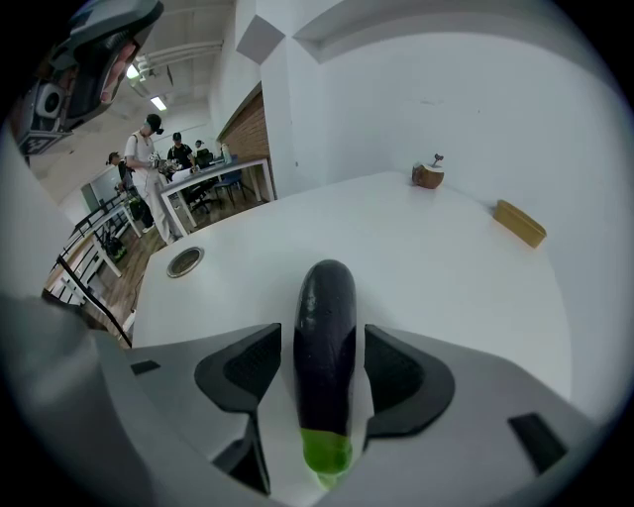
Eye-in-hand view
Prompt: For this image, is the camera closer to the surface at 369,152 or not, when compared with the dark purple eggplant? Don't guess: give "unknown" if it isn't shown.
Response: no

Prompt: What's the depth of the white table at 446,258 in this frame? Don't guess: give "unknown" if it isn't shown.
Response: 0.169 m from the camera.

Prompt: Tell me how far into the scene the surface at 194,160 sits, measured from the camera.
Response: 3.135 m from the camera.

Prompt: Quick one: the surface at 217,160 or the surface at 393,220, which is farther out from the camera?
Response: The surface at 217,160 is the more distant one.

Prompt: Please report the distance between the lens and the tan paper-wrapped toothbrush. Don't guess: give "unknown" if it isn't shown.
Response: unknown

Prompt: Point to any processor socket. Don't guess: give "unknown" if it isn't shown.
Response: unknown

